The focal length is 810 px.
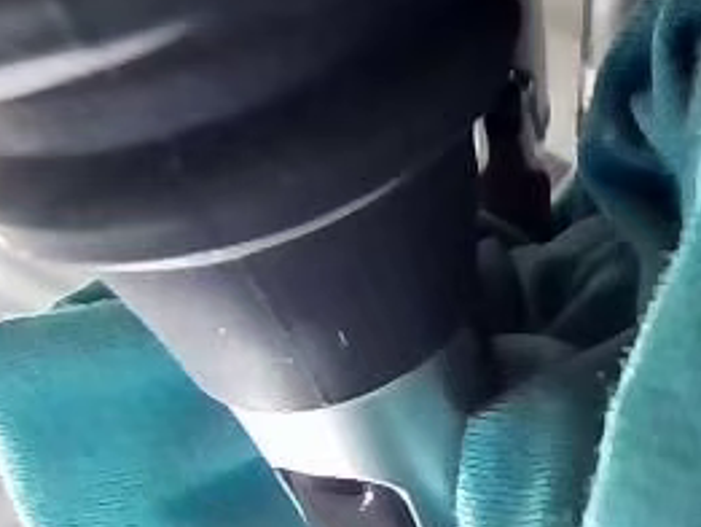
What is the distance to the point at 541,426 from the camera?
0.223ft

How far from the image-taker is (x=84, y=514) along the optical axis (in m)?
0.10

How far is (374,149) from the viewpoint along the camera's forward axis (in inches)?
2.22

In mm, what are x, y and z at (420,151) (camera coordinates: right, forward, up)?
(5, 58, 8)

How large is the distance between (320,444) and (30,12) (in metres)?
0.04

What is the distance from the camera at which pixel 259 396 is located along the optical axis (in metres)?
0.07

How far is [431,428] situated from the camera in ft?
0.23

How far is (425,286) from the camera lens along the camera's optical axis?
0.07m

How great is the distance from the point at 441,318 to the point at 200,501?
4.5 cm

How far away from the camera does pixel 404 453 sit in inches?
2.82

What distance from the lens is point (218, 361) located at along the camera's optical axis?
68mm

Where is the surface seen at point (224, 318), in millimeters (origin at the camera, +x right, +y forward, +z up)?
(-9, 64, -4)

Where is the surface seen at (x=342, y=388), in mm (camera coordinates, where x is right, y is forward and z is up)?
(-1, 67, -10)

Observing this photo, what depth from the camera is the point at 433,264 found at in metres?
0.06
